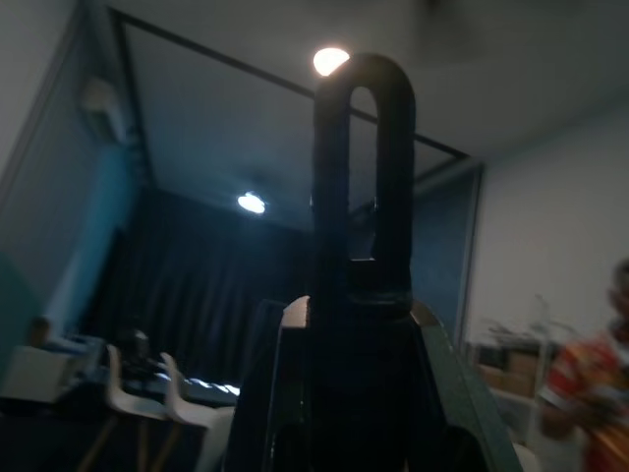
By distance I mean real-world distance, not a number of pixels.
**Question:** Distance between the spot at column 329, row 107 and the spot at column 613, row 361 please
**Answer:** 1437 mm

**Question:** Find the depth of the spot at column 453, row 356.
**Answer:** 77 mm

**Question:** What's the range from the camera to the spot at column 279, row 344?
**Answer:** 78 mm

**Question:** How far do you reckon the spot at column 453, row 356 is from the spot at column 384, row 281?
**Answer:** 19 mm

**Question:** What depth would a depth sensor at the camera report for the spot at column 293, row 333?
**Answer:** 80 mm

